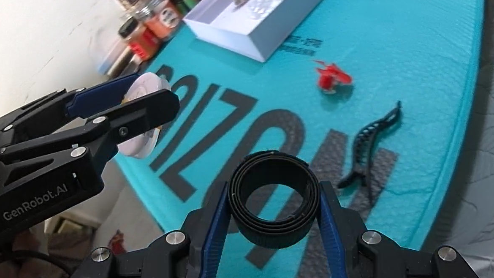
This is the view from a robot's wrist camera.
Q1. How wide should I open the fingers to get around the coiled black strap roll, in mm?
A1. approximately 40mm

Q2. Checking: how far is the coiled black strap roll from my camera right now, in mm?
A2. approximately 121mm

